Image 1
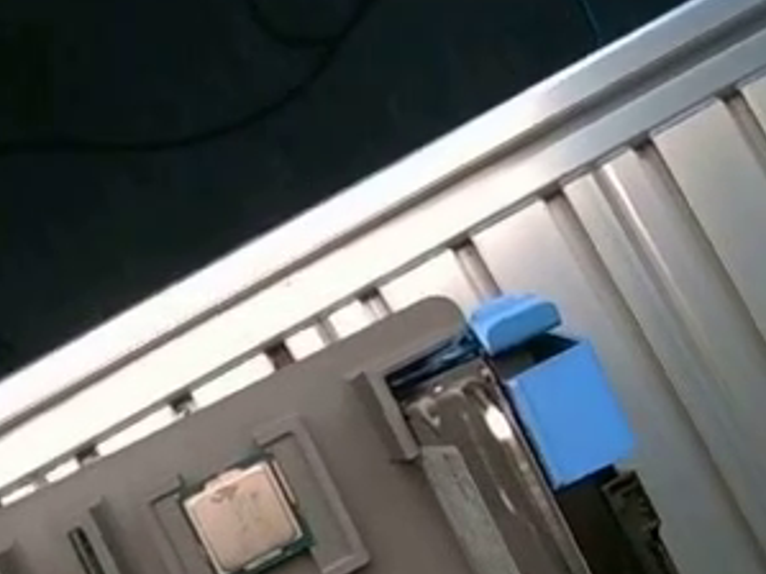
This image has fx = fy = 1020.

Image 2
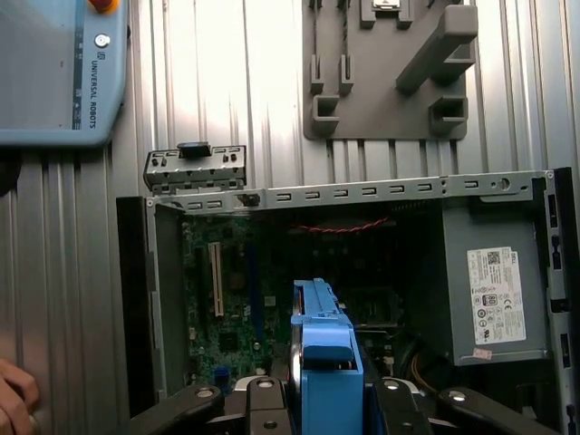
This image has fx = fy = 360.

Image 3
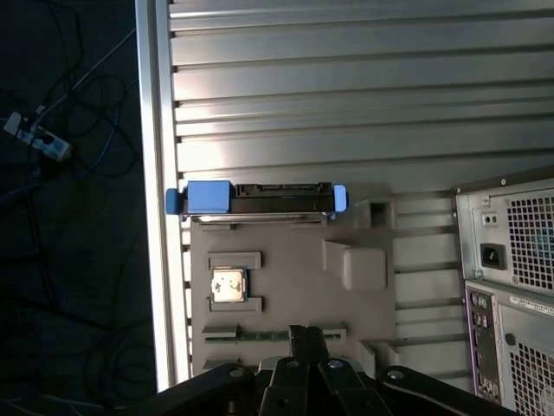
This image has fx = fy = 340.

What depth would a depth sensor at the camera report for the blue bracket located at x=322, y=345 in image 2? 0.118 m
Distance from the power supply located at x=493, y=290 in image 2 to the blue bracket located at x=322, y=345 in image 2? 0.235 m
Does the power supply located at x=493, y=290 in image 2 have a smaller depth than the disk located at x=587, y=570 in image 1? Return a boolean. False
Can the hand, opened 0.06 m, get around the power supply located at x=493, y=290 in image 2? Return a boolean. False
